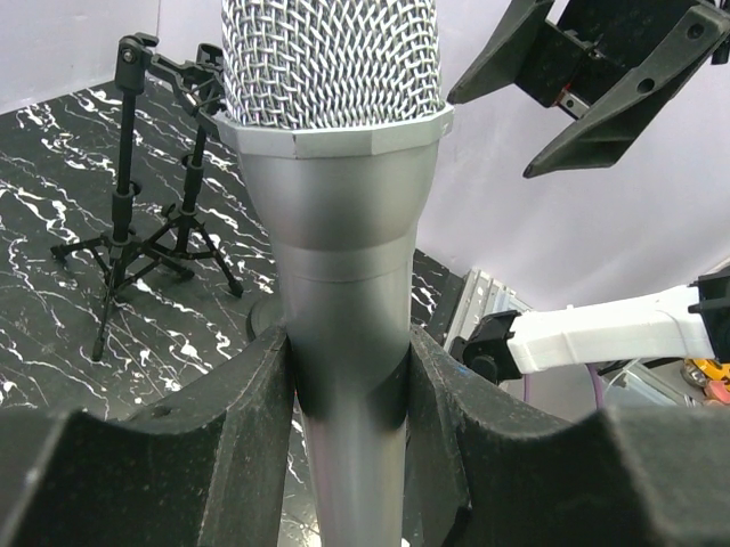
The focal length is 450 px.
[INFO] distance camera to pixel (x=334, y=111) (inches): 3
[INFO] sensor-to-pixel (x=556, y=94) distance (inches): 13
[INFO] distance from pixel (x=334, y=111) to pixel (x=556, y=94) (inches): 12
